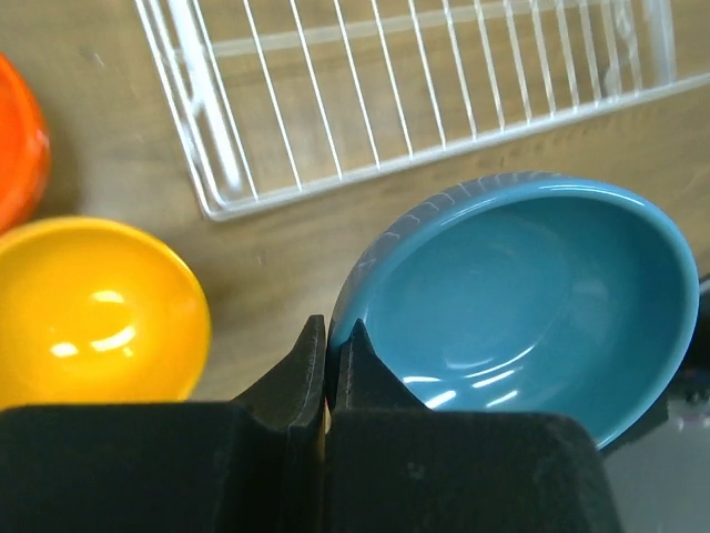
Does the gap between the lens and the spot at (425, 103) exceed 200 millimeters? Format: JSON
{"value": true}

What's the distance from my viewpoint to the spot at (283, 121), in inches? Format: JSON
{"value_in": 11.5}

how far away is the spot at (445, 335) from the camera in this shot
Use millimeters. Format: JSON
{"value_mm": 171}

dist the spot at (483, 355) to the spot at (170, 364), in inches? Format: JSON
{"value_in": 6.5}

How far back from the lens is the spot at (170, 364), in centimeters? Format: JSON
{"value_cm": 23.7}

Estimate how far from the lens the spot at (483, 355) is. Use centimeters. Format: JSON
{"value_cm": 17.8}

